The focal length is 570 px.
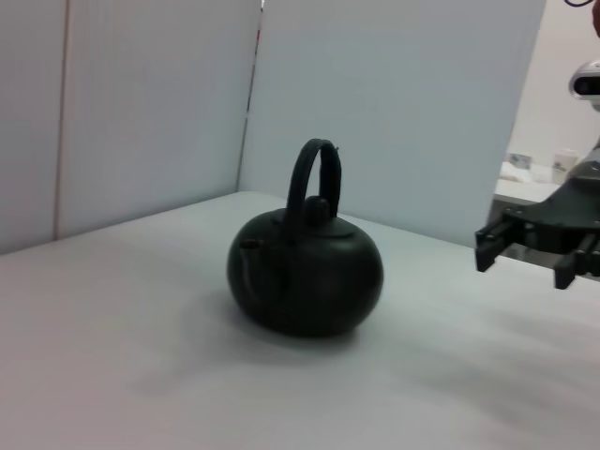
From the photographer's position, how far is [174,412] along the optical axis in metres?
0.345

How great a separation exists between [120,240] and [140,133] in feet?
0.443

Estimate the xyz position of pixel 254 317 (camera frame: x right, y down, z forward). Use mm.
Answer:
(-32, 74, 465)

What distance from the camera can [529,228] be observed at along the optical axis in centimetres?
42.2

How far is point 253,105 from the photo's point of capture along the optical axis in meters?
0.914

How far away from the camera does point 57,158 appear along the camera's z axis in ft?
1.857

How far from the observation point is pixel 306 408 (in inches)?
14.57

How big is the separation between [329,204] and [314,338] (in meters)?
0.112

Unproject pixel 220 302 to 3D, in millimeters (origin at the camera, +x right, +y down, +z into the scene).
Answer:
(-65, 67, 508)

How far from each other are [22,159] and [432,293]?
42.9 cm

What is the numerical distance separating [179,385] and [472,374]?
9.05 inches

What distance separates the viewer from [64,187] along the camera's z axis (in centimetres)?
58.4

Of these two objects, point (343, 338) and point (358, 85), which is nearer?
point (343, 338)

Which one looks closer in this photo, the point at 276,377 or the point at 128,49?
the point at 276,377

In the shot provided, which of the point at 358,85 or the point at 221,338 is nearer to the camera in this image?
the point at 221,338

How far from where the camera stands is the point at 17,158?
522mm

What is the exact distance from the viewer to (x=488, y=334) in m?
0.535

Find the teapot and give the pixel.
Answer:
(306, 276)
